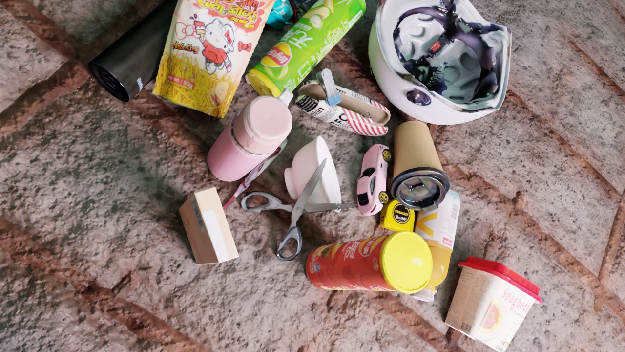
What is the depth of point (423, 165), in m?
0.695
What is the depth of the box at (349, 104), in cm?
73.8
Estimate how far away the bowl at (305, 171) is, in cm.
67.7
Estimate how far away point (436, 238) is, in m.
0.713
